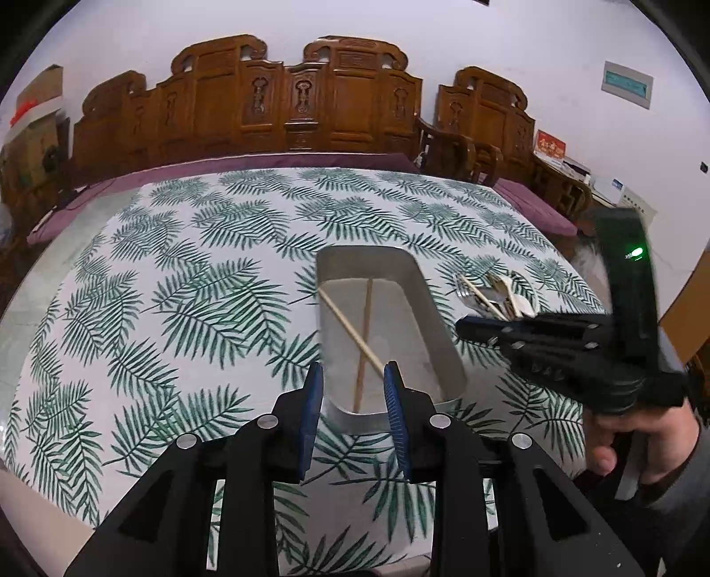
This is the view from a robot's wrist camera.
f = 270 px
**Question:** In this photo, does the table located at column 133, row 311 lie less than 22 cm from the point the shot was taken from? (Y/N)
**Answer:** N

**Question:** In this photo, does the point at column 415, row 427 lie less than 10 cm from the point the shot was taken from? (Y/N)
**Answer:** Y

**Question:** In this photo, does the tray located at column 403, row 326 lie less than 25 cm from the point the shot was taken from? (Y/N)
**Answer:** N

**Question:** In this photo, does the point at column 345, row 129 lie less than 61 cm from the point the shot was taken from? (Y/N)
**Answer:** N

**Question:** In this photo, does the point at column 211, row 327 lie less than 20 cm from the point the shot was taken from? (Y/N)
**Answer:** N

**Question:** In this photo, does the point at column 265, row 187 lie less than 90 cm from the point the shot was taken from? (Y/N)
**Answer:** Y

